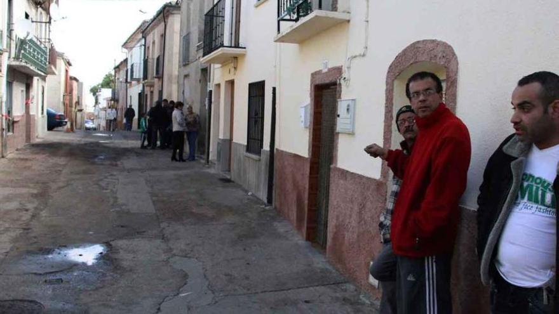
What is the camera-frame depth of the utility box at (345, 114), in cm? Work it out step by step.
Opposite edges: (346, 99), (345, 133)
Actual size parallel to the image plane ≈ 36.5 cm
Size in the image = sqrt((346 - 345)^2 + (133 - 99)^2) = 34 px
Focal length ≈ 530 px
Depth = focal length * actual size / size in the image = 530 * 36.5 / 34 = 569.0 cm
